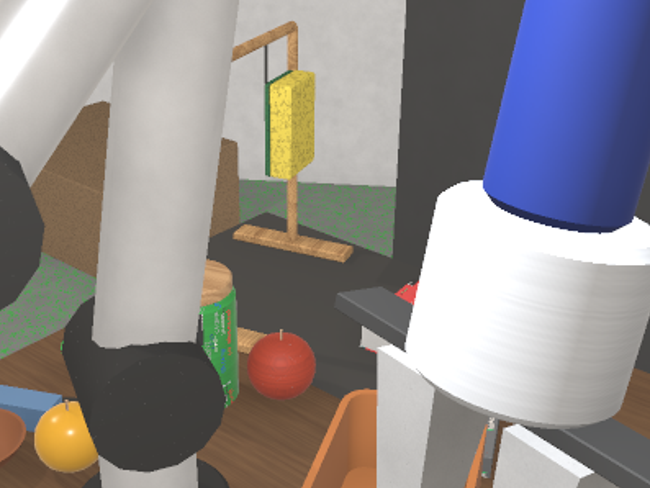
Pick the nearer of the spot at (x=505, y=45) and the sponge at (x=288, y=123). the sponge at (x=288, y=123)
distance camera the spot at (x=110, y=202) roughly 57.9 centimetres
How far is the sponge at (x=288, y=123) to the spot at (x=293, y=408)? roughly 33.5 centimetres
Give me the range from the camera to the spot at (x=225, y=447). roughly 82.1 centimetres
